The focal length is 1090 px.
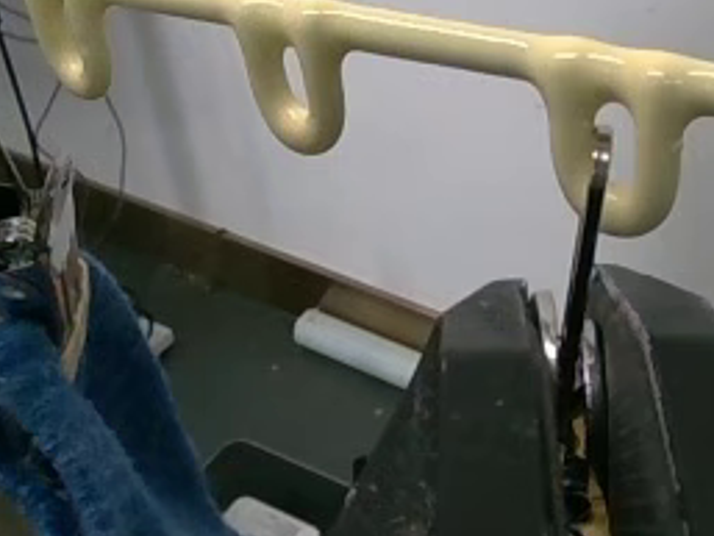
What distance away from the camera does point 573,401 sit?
91 millimetres

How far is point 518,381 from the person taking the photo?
0.256ft

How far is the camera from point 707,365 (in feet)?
0.259

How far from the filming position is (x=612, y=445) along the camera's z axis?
8.1 cm

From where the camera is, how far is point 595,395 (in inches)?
3.48
